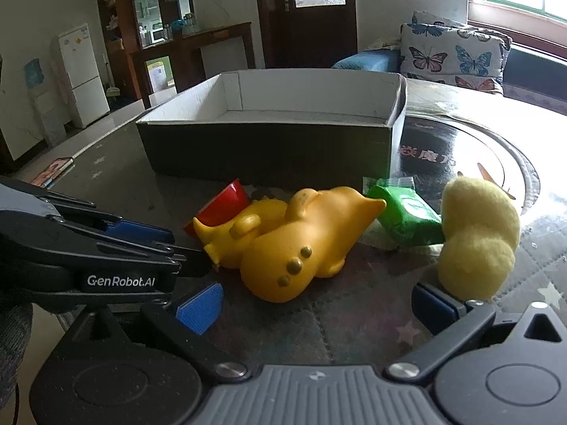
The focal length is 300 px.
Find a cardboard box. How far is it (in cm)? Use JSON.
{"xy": [285, 128], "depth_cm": 23.3}
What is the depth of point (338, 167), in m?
0.243
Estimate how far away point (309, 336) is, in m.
0.153
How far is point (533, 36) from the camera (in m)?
1.377
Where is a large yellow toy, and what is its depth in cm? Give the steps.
Pixel: (324, 223)
Edges: (258, 296), (356, 190)
Span in the image = √((356 − 258)² + (296 − 190)²) = 144 px
Physical span ≈ 8.5 cm
Depth = focal length × physical span ÷ span in the image = 300 × 8.5 ÷ 144 = 17.7 cm
